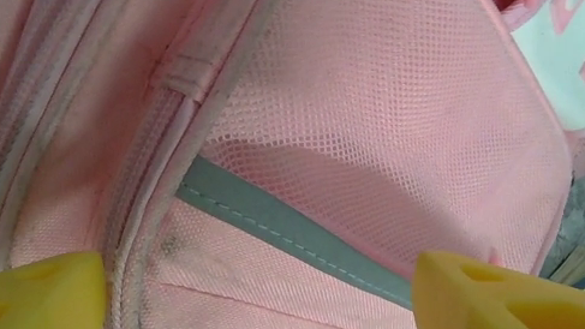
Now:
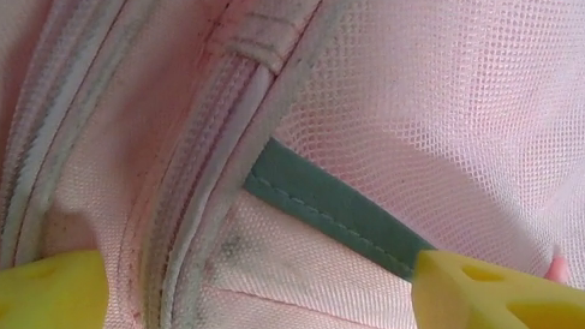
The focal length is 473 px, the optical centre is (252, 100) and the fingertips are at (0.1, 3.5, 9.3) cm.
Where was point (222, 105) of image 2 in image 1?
[156, 129]
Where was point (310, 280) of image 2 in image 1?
[240, 274]
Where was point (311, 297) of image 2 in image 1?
[244, 290]
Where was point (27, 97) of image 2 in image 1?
out of view
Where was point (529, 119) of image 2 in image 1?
[451, 134]
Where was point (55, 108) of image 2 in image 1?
[20, 136]
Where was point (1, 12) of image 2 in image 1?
out of view
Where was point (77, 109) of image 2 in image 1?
[39, 137]
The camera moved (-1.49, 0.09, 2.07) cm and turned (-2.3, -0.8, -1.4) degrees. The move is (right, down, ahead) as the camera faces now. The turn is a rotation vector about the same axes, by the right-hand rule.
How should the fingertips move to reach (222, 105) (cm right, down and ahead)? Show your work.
Match in image 1: (156, 129)
Lens distortion: small
Corrected for the turn = (156, 129) rotated by (2.3, 0.8, 1.4) degrees = (163, 108)
Disparity in x = 163 - 222 = -59 px
Pixels from centre = 163 - 252 = -89 px
Depth = (focal length * move right - pixels from centre * move ahead) / disparity = (473 * (-1.49) - (-89) * 2.07) / (-59) = (-704.77 - (-184.23)) / (-59) = -520.54 / (-59) = 8.8 cm
Right of the camera = (x - centre x) * depth / focal length = (222 - 252) * 8.8 / 473 = -0.6 cm
Down from the camera = (y - centre y) * depth / focal length = (105 - 100) * 8.8 / 473 = 0.1 cm
Offset = (right, down, depth) - fingertips = (-0.6, 0.1, 8.8) - (0.1, 3.5, 9.3) = (-0.7, -3.4, -0.5) cm
Between the fingers? no
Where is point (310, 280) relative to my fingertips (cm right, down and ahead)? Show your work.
Match in image 1: (240, 274)
Lens distortion: small
Corrected for the turn = (240, 274) rotated by (2.3, 0.8, 1.4) degrees = (243, 252)
Disparity in x = 243 - 310 = -67 px
Pixels from centre = 243 - 252 = -9 px
Depth = (focal length * move right - pixels from centre * move ahead) / disparity = (473 * (-1.49) - (-9) * 2.07) / (-67) = (-704.77 - (-18.63)) / (-67) = -686.14 / (-67) = 10.2 cm
Right of the camera = (x - centre x) * depth / focal length = (310 - 252) * 10.2 / 473 = 1.3 cm
Down from the camera = (y - centre y) * depth / focal length = (280 - 100) * 10.2 / 473 = 3.9 cm
Offset = (right, down, depth) - fingertips = (1.3, 3.9, 10.2) - (0.1, 3.5, 9.3) = (1.2, 0.4, 0.9) cm
Between the fingers? maybe
